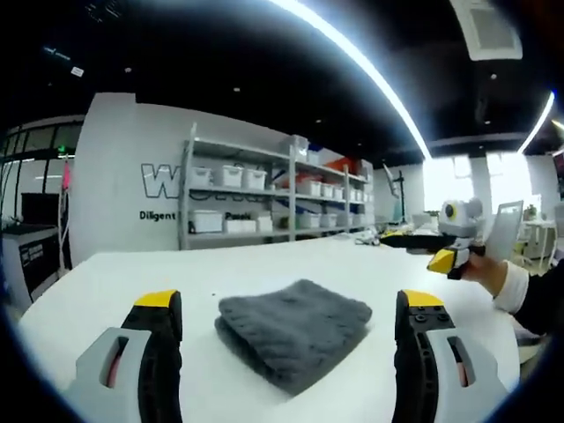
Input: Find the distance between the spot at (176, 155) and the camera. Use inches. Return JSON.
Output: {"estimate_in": 92.6}
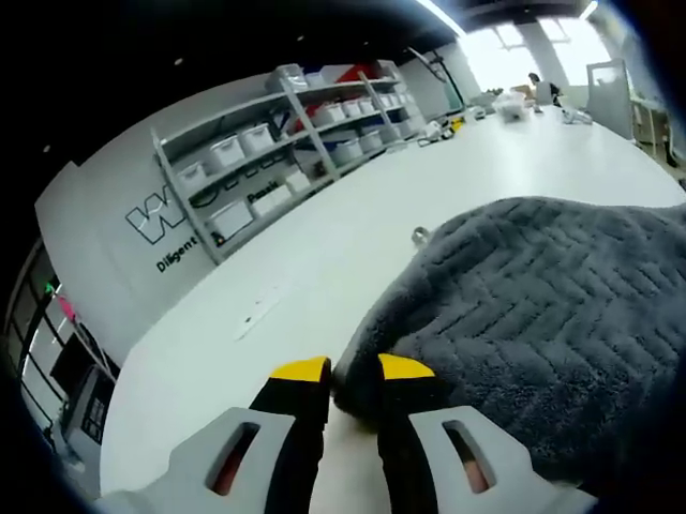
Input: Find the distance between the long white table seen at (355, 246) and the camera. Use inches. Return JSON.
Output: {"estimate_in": 12.1}
